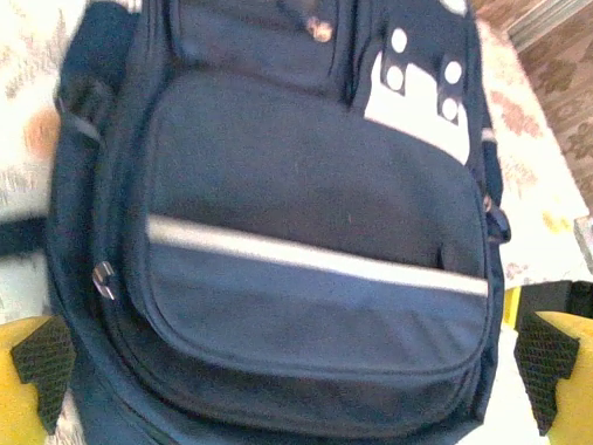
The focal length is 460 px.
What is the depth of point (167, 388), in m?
0.214
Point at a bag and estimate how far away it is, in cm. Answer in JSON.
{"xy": [276, 224], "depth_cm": 24.8}
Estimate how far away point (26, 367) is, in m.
0.080
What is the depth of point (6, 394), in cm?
7.5
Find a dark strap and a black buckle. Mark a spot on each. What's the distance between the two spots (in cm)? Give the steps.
Dark strap: at (14, 238), depth: about 26.8 cm
Black buckle: at (84, 98), depth: about 26.3 cm
Difference across the image: about 9.3 cm
Depth difference = 26.8 - 26.3 = 0.5 cm
Straight-line distance = sqrt(difference across the image^2 + depth difference^2) = sqrt(9.3^2 + 0.5^2) = 9.3 cm
